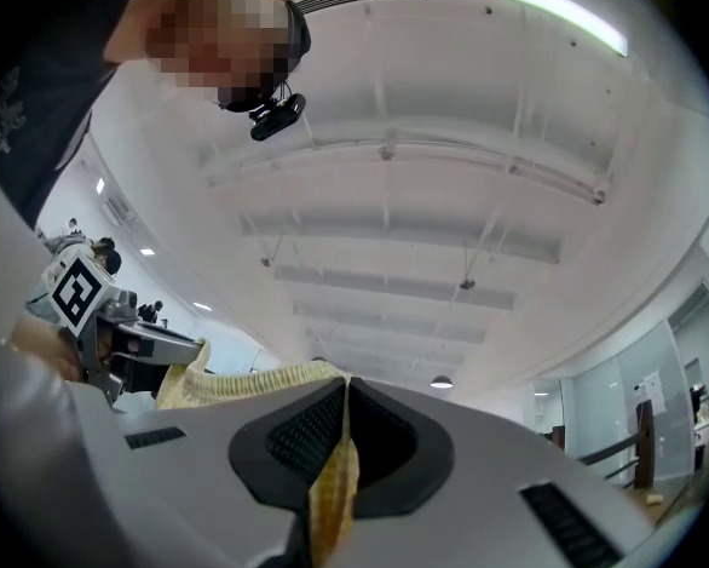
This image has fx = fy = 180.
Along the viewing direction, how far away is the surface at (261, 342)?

488.4 cm

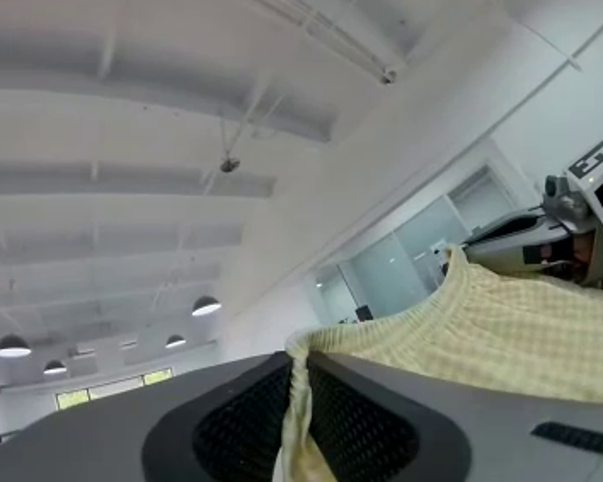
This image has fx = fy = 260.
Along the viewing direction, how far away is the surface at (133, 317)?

574.3 cm

